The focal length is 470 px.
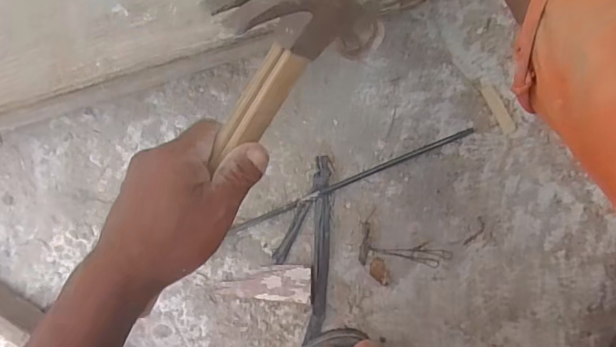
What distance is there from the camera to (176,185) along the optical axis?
0.886 feet

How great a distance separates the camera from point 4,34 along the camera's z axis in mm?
361

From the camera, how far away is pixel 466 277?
457mm

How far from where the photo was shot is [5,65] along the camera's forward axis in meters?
0.360

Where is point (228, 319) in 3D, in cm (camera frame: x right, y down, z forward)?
(-8.3, 15.2, 48.7)

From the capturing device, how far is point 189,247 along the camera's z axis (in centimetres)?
27.1

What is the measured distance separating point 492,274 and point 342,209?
0.158 m

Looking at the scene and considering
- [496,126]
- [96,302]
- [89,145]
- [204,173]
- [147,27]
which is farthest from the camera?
[89,145]

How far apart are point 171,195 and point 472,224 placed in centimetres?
30.0

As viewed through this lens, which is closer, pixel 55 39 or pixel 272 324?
pixel 55 39

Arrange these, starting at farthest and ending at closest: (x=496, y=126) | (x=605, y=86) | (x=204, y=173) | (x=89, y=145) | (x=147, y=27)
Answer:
1. (x=89, y=145)
2. (x=496, y=126)
3. (x=147, y=27)
4. (x=204, y=173)
5. (x=605, y=86)

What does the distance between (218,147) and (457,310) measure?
1.003ft

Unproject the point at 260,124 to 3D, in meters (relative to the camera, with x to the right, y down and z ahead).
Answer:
(-0.030, -0.031, 0.299)

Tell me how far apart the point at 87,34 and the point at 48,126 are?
0.172 meters

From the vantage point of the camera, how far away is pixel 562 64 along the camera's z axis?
23.2cm

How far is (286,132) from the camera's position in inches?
17.77

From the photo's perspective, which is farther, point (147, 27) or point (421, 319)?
point (421, 319)

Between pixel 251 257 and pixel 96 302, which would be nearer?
pixel 96 302

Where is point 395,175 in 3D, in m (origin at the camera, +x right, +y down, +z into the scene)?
(0.084, 0.002, 0.448)

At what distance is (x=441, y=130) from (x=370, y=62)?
91 mm

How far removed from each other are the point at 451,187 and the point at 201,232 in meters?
0.265

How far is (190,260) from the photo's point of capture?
278 mm

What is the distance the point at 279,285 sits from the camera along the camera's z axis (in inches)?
18.41
